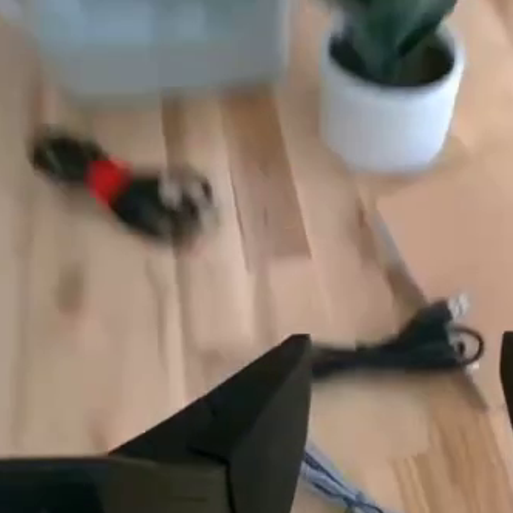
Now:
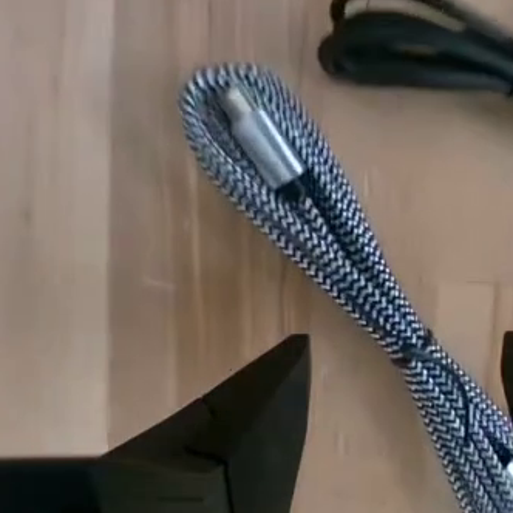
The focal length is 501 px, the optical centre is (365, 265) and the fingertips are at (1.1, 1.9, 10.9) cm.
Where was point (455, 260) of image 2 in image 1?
[367, 455]
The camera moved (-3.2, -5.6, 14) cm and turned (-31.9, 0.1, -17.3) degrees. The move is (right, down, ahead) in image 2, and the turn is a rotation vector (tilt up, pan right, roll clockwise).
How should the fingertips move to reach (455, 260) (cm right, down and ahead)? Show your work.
Match in image 1: (367, 455)
Lens distortion: small
Without the rotation = (367, 455) rotated by (31.9, -0.1, 17.3) degrees = (354, 163)
Parallax in x = 354 - 455 = -101 px
Pixels from centre = 354 - 365 = -11 px
Depth = (focal length × move right - pixels from centre × move ahead) / parallax = (501 × (-3.2) - (-11) × 14) / (-101) = (-1603.2 - (-154)) / (-101) = -1449.2 / (-101) = 14.3 cm
Right of the camera = (x - centre x) × depth / focal length = (455 - 365) × 14.3 / 501 = 2.6 cm
Down from the camera = (y - centre y) × depth / focal length = (260 - 265) × 14.3 / 501 = -0.1 cm
Offset = (right, down, depth) - fingertips = (2.6, -0.1, 14.3) - (1.1, 1.9, 10.9) = (1.5, -2.0, 3.4) cm
Between the fingers? no
